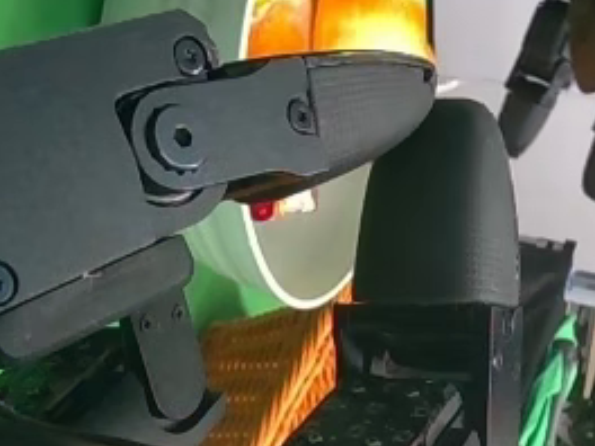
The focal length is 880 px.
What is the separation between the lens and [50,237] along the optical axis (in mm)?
84

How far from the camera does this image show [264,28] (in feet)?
1.240

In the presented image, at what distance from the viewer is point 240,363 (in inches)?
18.09

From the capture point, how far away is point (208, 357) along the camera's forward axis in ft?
1.595

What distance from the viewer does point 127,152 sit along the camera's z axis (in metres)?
0.090

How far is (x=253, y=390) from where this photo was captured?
0.427m
